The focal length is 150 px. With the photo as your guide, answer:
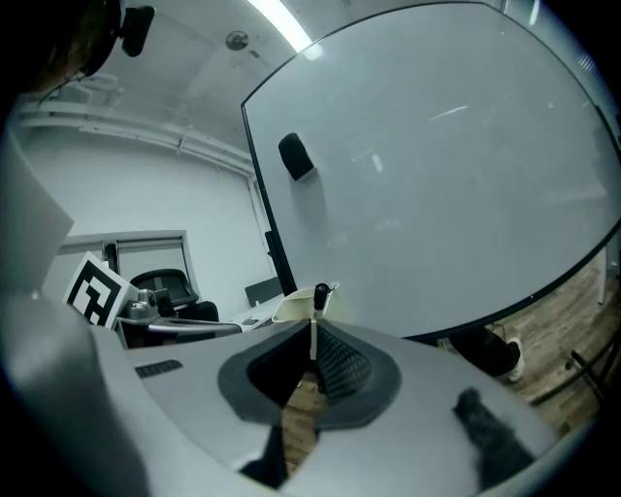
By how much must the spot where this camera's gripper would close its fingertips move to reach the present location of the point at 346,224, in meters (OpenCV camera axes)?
(0.070, -0.096, 0.159)

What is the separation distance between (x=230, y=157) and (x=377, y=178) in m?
2.493

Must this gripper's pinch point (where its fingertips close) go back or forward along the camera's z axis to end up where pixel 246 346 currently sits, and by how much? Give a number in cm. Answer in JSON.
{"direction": "back", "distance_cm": 4.6}

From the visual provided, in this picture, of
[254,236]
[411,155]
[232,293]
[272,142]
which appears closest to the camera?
[411,155]

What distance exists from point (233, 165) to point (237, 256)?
1502 millimetres

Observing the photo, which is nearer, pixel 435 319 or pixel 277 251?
pixel 435 319

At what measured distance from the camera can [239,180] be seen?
224.5 centimetres

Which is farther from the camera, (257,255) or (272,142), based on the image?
(257,255)

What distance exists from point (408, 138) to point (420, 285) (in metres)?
0.253

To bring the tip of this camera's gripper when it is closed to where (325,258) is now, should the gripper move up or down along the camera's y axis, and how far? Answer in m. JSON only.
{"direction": "up", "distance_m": 0.032}

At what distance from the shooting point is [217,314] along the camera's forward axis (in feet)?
2.309

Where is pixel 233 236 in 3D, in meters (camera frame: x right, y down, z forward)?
(-1.079, -0.161, 1.848)

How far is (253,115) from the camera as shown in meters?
0.376

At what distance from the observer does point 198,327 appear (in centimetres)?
11.6

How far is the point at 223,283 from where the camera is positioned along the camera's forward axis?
4.985 feet

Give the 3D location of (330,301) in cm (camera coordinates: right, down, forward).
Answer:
(2.9, 8.8, 23.3)

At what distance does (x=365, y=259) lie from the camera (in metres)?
0.254

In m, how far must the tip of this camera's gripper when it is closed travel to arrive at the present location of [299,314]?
0.192

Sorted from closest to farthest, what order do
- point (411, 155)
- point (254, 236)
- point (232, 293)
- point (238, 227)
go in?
point (411, 155), point (232, 293), point (238, 227), point (254, 236)

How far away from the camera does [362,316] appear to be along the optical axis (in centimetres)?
26.6

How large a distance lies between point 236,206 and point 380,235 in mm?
2306

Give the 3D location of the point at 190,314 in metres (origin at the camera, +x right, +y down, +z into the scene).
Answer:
(-0.593, 0.320, 0.555)

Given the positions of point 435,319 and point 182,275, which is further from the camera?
point 182,275

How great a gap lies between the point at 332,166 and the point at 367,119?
0.386ft

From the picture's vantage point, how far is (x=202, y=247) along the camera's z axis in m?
1.437

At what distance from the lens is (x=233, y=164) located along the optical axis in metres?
1.981

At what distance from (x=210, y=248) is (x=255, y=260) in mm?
670
